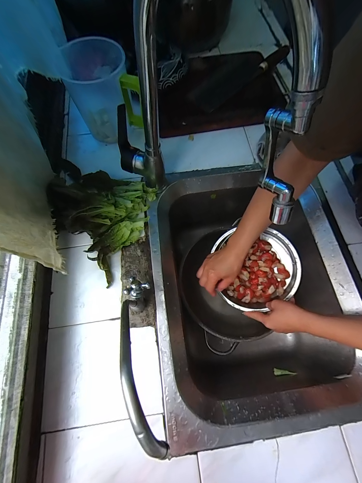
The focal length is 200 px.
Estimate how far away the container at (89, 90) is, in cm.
45.4
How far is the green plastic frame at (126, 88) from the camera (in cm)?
43.7
